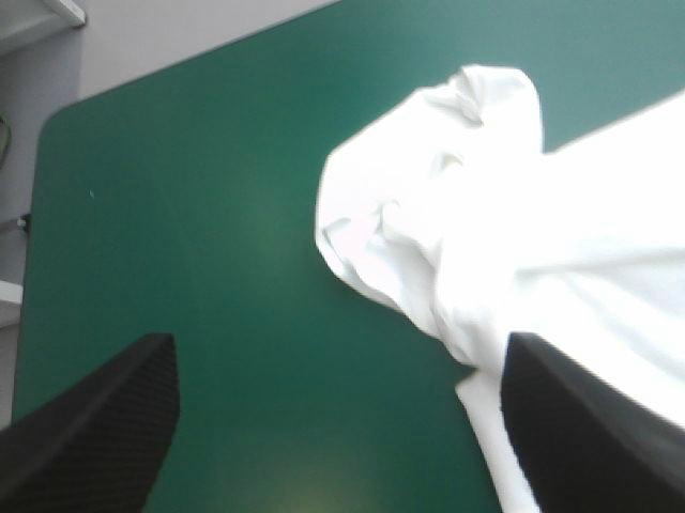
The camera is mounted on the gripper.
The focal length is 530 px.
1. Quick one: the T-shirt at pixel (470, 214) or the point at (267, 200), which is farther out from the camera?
The point at (267, 200) is further away.
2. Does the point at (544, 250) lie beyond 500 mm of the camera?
No.
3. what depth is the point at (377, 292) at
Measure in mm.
The point at (377, 292) sits about 360 mm away.
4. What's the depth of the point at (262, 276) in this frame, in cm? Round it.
Roughly 42 cm.
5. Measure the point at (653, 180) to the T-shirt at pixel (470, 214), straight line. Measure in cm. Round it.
I'd say 11 cm.
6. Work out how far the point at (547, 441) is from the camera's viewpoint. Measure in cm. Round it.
10 cm.
